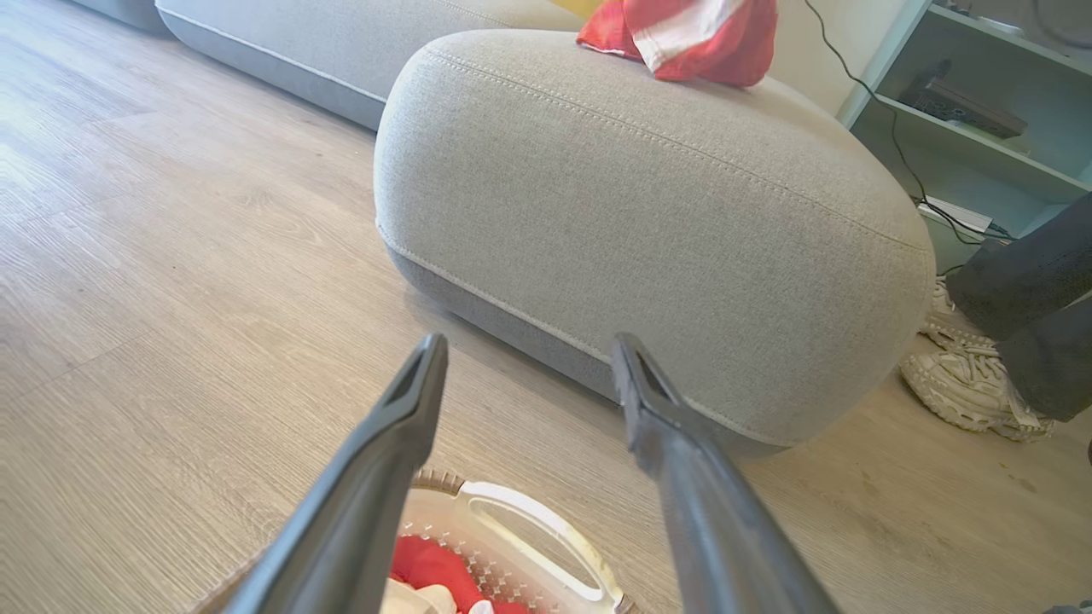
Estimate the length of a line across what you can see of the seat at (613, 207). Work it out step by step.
True size ≈ 53.5 cm
Edges: (383, 111), (916, 333)
Apparent size = √((916 - 383)² + (333 - 111)²) = 577 px
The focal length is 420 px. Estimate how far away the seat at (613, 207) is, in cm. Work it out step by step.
Distance = focal length · true size / apparent size = 420 · 53.5 / 577 = 38.9 cm
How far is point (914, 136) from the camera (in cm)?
119.8
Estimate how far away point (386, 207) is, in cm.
47.7
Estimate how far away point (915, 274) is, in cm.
32.2
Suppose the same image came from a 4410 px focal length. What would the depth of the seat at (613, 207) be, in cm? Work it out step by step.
Distance = focal length · true size / apparent size = 4410 · 53.5 / 577 = 408.9 cm
